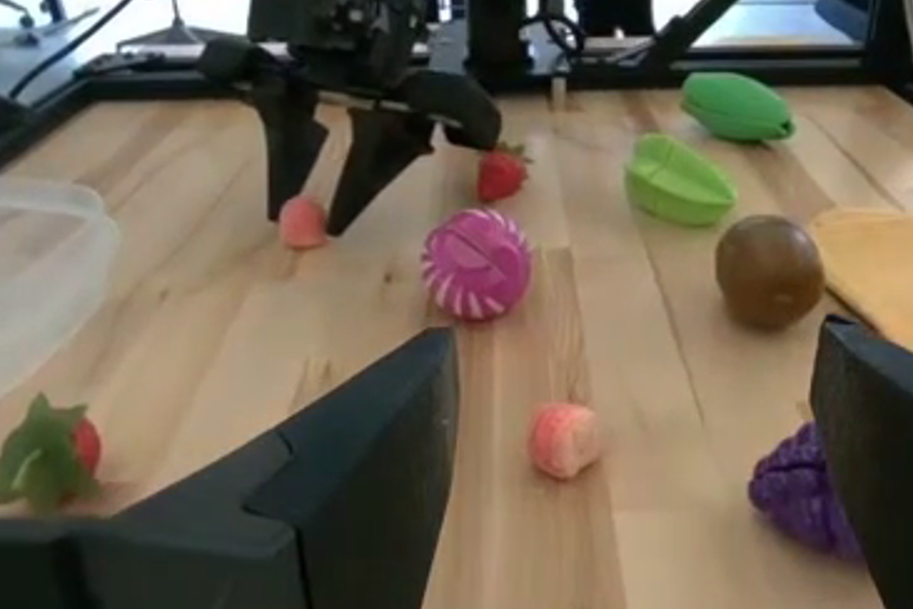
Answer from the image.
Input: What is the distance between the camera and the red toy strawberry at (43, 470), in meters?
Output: Roughly 0.288 m from the viewpoint.
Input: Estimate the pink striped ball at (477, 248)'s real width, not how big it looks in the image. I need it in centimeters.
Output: 5.3 cm wide.
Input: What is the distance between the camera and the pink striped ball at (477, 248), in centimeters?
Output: That's 39.3 cm.
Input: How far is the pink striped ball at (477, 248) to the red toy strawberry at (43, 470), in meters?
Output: ~0.195 m
